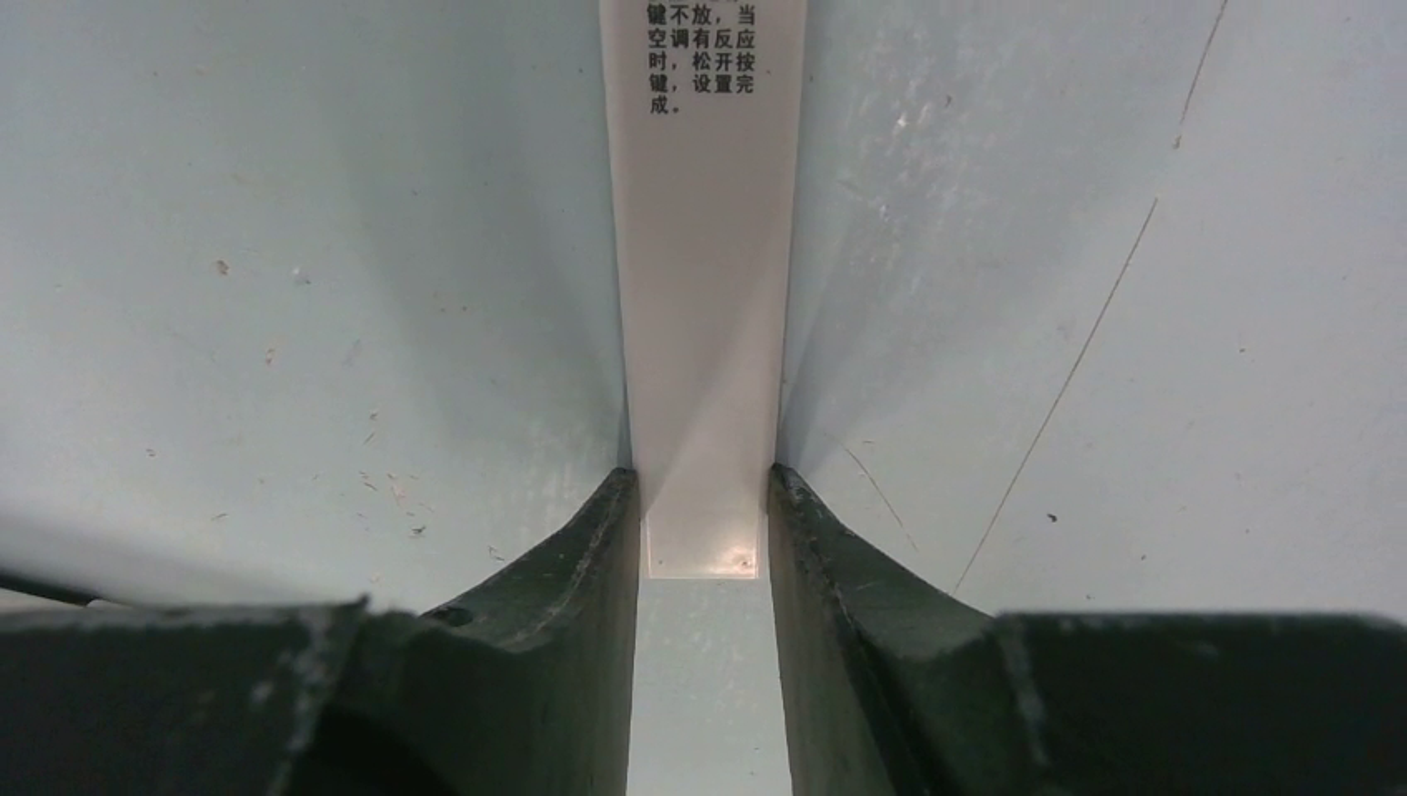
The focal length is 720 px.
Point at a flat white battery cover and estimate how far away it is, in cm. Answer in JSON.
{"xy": [705, 249], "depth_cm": 11.9}
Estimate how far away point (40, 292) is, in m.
0.127
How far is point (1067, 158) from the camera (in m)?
0.112
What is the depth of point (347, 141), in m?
0.112
